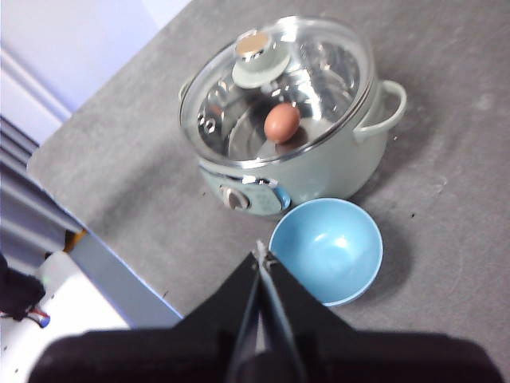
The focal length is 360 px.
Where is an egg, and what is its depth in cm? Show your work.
Pixel: (282, 120)
Opposite edges: (273, 140), (291, 105)
Size in pixels = √((291 − 273)² + (140 − 105)²) = 39 px
Actual size ≈ 5.1 cm
Distance from the camera = focal length × actual size / size in pixels = 360 × 5.1 / 39 = 47.1 cm
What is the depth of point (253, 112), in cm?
50.4
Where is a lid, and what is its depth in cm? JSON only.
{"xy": [308, 63], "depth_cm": 45.7}
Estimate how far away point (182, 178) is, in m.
0.592
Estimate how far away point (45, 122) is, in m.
1.364
